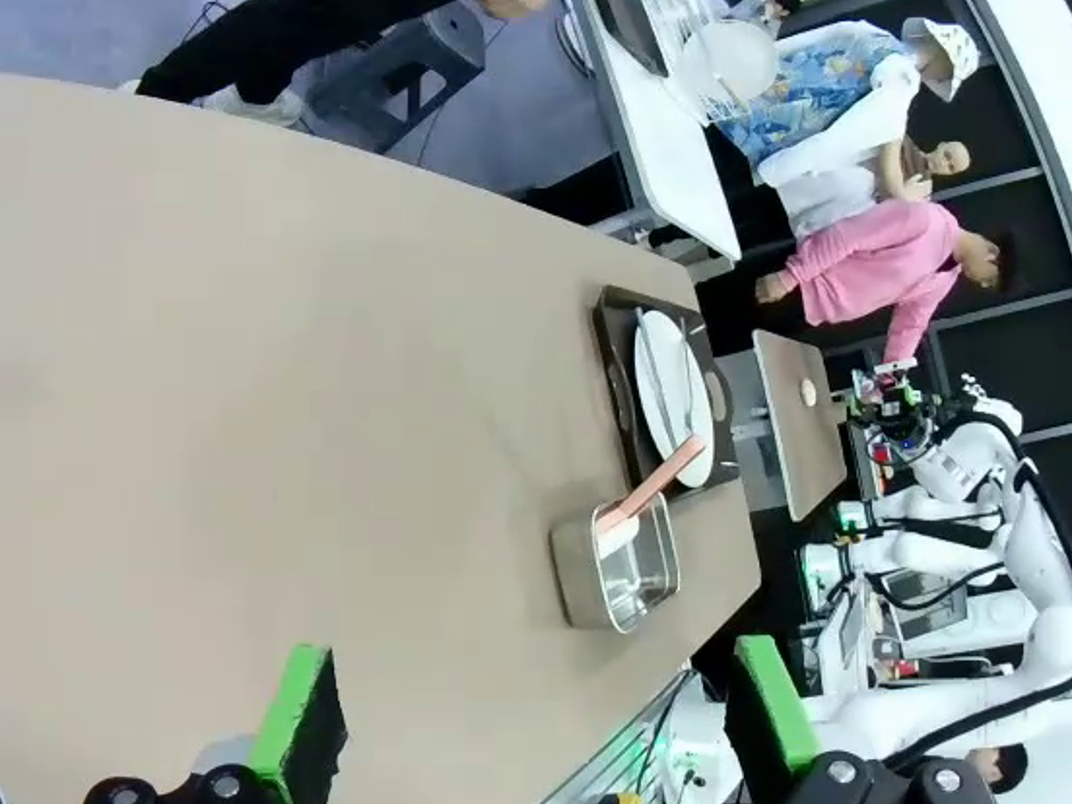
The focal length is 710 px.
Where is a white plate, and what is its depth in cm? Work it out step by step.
Pixel: (674, 360)
Opposite edges: (648, 313), (700, 486)
Span in pixels = √((700 − 648)² + (486 − 313)²) = 181 px
Physical span ≈ 25.7 cm
Distance = focal length × physical span / span in pixels = 710 × 25.7 / 181 = 100.8 cm
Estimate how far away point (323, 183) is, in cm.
52.4
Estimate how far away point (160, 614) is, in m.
0.352
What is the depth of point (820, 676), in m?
2.036
